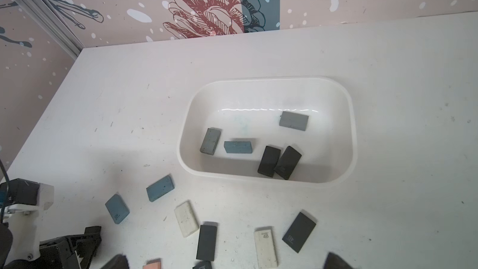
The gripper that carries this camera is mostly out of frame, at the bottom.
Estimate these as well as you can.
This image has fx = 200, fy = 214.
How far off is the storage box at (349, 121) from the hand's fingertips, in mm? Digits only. 257
